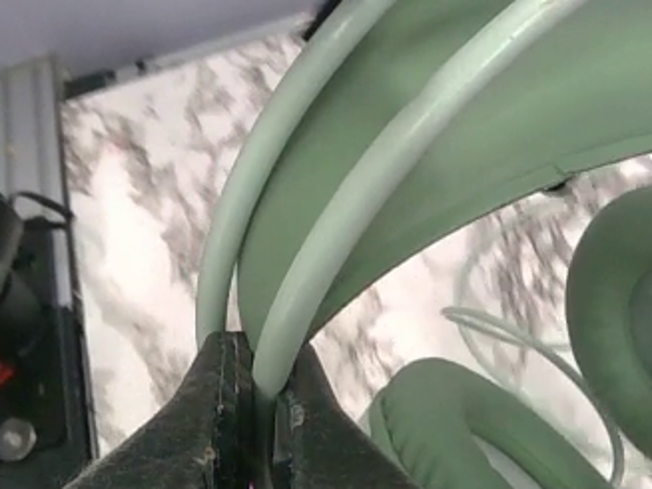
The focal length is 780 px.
- Estimate the camera's range to the spot at pixel column 76, row 192. Answer in m. Tell me briefly.
- Depth: 0.647 m.
- Estimate the camera's range to the spot at pixel column 367, row 56. Answer in m. Tell me briefly.
- Depth: 0.129 m.
- Estimate the camera's range to the spot at pixel column 216, row 442. Answer in m. Tell me briefly.
- Depth: 0.093 m.
- Estimate the camera's range to the spot at pixel column 88, row 146. Answer in m. Tell me briefly.
- Depth: 0.673 m.
- Estimate the camera's range to the spot at pixel column 106, row 32. Answer in m. Tell me briefly.
- Depth: 0.733 m.
